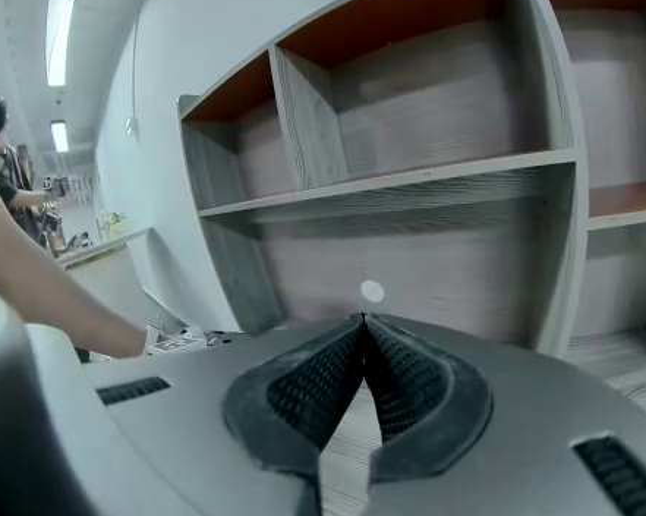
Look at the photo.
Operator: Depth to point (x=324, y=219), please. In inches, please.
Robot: 17.1 inches.
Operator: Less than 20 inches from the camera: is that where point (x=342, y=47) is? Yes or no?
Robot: Yes.
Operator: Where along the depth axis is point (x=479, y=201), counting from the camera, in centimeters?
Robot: 26.0 centimeters.
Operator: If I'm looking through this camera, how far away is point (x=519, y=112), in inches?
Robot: 7.0 inches.
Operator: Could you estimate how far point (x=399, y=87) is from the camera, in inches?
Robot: 10.0 inches.
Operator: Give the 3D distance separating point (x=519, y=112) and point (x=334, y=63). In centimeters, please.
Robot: 30.1 centimeters.
